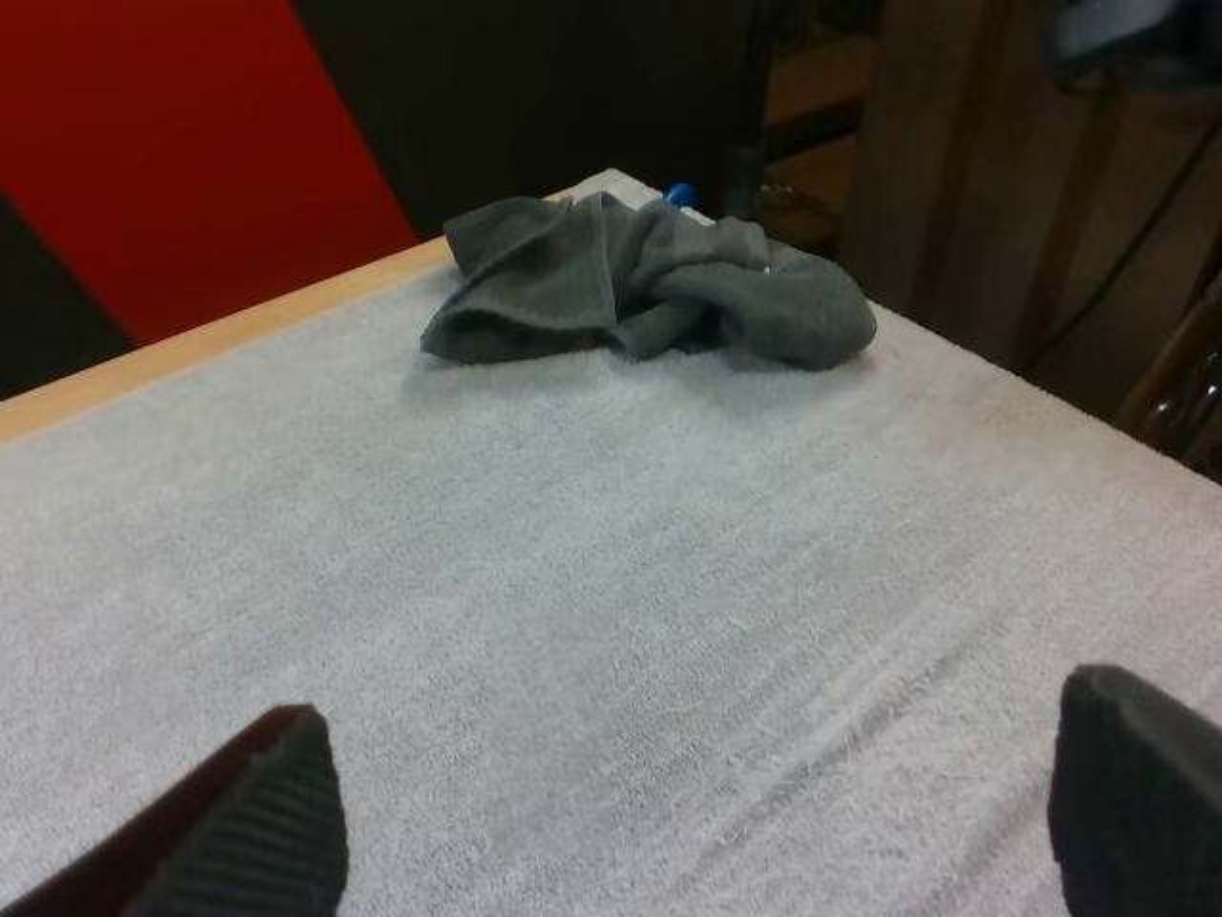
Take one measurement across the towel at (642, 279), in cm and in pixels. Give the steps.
Physical span ≈ 25.7 cm
Opposite edges: (462, 276), (855, 284)
Span in the image = √((855 - 462)² + (284 - 276)²) = 393 px
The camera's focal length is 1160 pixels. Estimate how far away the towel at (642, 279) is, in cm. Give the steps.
Depth = focal length × physical span / span in the image = 1160 × 25.7 / 393 = 75.9 cm
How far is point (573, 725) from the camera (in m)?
0.533
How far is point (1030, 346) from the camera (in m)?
1.540
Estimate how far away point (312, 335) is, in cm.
75.6
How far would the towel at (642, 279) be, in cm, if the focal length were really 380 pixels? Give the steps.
Depth = focal length × physical span / span in the image = 380 × 25.7 / 393 = 24.8 cm
